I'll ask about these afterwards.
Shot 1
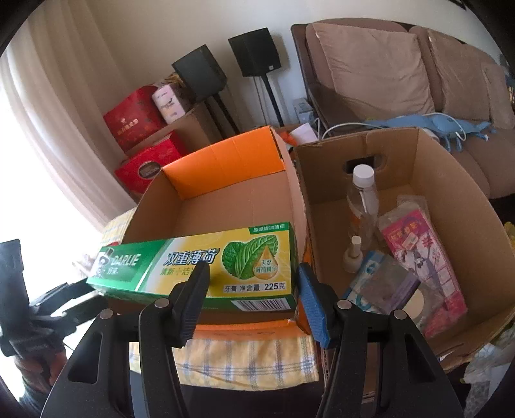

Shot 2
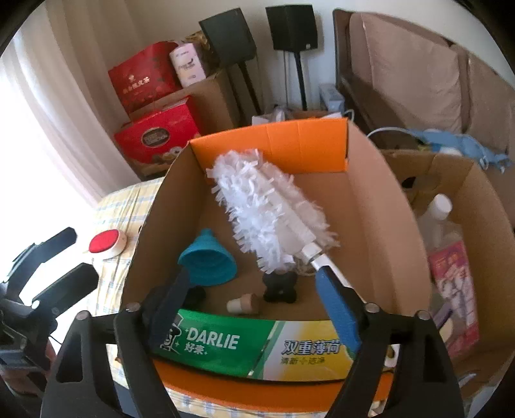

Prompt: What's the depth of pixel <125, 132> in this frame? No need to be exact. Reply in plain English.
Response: Looks like 22 in.

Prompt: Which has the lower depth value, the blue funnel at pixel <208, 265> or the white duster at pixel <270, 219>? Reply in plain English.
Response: The white duster, it seems.

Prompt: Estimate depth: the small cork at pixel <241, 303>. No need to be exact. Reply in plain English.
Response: Close to 8 in.

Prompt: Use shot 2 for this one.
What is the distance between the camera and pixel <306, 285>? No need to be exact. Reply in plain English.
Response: 8 in from the camera.

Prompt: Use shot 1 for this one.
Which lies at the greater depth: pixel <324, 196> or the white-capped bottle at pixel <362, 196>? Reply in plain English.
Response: Pixel <324, 196> is further away.

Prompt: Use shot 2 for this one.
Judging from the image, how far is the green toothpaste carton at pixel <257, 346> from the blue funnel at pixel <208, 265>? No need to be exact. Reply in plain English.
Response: Approximately 5 in.

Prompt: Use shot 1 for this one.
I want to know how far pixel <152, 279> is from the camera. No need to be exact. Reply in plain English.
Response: 5 in from the camera.

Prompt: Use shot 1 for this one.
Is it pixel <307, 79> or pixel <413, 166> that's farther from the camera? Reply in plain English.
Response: Pixel <307, 79>, it's more distant.

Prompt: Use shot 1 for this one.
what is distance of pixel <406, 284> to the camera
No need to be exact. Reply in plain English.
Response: Roughly 8 in from the viewpoint.

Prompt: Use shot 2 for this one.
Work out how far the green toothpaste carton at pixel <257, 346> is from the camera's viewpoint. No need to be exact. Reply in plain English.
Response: It's 5 in away.

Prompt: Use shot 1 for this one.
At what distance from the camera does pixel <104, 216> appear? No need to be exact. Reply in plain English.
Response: Pixel <104, 216> sits about 23 in away.

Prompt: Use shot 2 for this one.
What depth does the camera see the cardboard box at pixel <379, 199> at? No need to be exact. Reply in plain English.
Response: Depth: 7 in.

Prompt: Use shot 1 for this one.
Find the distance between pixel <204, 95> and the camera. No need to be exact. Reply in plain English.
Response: Pixel <204, 95> sits about 28 in away.

